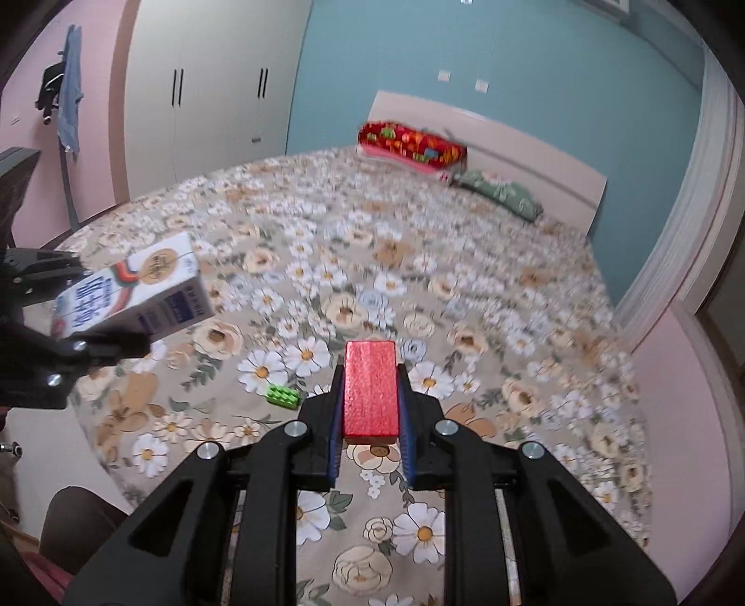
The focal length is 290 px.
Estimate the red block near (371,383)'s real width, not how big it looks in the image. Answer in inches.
0.8 in
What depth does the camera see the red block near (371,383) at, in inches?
4.0 in
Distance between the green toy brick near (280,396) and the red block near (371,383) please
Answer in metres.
0.305 m
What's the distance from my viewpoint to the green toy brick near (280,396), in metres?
0.366 m
